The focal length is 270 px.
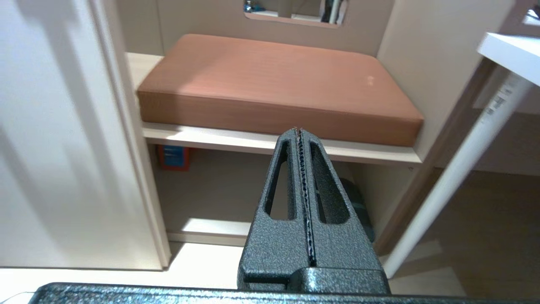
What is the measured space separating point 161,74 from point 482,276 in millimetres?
1162

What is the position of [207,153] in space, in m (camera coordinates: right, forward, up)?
(-0.262, 1.109, -0.003)

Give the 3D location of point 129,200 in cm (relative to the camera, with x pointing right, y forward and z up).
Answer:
(-32.0, 60.9, -10.8)

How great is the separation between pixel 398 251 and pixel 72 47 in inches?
34.26

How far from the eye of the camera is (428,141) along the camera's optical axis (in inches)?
24.85

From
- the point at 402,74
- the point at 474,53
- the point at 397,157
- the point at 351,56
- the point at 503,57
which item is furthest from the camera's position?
the point at 351,56

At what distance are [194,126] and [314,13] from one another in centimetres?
58.8

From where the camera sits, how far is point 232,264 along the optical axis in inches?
32.64

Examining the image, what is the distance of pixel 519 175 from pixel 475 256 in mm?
668

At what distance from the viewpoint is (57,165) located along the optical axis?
1.782 feet

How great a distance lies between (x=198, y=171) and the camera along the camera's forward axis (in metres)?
1.027

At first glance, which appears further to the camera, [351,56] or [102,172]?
[351,56]

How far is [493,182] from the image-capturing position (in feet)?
4.110

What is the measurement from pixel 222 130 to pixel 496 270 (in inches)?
40.43

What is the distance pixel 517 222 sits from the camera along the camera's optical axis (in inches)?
43.05

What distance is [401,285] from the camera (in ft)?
2.744

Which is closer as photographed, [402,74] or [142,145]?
[142,145]

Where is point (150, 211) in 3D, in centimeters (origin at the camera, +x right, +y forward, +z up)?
(-28.8, 64.2, -14.0)

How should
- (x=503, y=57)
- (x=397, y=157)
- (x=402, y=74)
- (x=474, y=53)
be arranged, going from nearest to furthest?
(x=503, y=57) → (x=474, y=53) → (x=397, y=157) → (x=402, y=74)

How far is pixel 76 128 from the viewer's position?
49.3 cm

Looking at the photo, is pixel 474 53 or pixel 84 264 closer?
pixel 474 53

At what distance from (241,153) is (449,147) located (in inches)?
28.64

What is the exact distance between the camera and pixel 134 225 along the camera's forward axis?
0.662 metres
